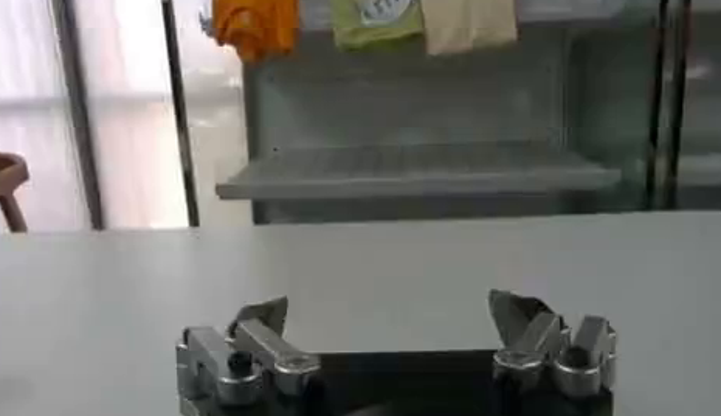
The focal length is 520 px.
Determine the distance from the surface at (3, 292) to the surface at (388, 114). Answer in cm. 114.5 cm.
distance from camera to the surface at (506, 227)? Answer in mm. 572 mm.
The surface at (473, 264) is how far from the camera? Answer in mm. 469 mm.
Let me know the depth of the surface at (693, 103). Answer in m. 1.339 m.
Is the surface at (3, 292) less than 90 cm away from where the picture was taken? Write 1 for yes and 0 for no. 1
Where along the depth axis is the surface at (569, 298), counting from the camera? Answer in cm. 38.9 cm.
